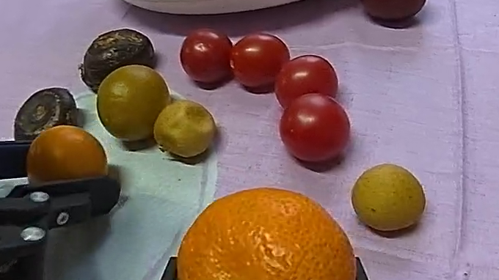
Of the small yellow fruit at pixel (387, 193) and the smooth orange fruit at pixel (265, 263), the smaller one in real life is the small yellow fruit.
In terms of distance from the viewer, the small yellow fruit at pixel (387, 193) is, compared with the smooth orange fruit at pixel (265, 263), farther.
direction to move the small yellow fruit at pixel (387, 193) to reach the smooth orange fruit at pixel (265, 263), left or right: left
